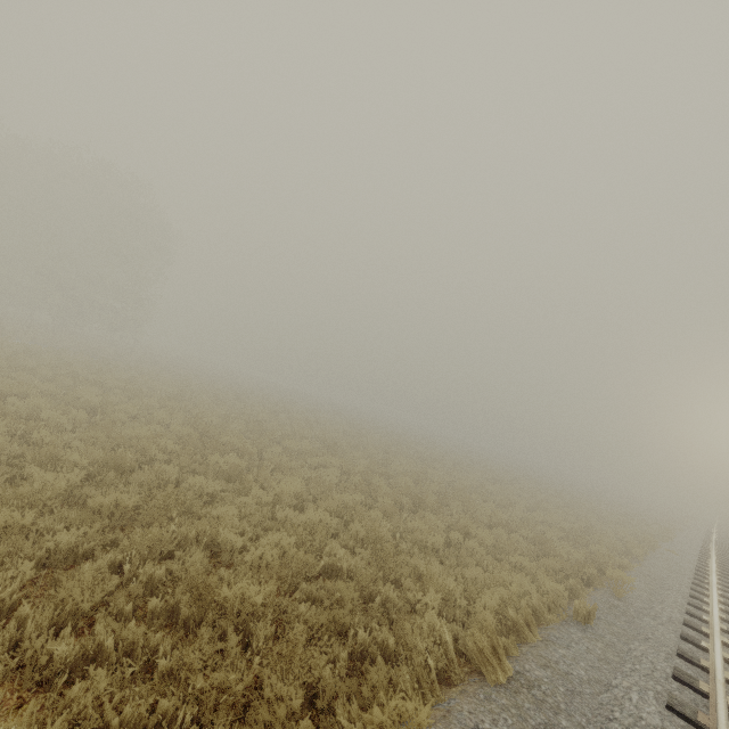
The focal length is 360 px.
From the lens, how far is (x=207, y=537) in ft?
19.2

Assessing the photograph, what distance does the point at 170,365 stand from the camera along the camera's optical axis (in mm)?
33844

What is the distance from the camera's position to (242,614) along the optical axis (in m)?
4.34

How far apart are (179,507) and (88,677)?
307 centimetres

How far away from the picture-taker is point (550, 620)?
6609 mm

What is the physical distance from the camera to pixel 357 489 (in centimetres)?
1129

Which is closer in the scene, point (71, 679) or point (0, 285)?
point (71, 679)

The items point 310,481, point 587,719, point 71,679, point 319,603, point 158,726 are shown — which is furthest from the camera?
point 310,481

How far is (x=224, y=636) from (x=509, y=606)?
476 centimetres

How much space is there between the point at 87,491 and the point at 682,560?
20817 millimetres

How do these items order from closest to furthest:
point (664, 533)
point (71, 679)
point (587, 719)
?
point (71, 679) < point (587, 719) < point (664, 533)

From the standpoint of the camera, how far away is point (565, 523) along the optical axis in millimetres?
16344

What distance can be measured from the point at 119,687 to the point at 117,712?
0.79 ft

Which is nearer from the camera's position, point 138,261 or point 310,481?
point 310,481

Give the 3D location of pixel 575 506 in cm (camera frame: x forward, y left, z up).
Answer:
(2378, -1379, -925)

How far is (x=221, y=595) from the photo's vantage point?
4.20 meters

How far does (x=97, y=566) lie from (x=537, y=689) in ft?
18.1

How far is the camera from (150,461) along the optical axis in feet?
27.9

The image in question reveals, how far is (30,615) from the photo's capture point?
3.55 m

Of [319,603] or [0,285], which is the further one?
[0,285]

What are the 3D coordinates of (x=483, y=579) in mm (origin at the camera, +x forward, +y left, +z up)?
(7184, -2346, -4232)
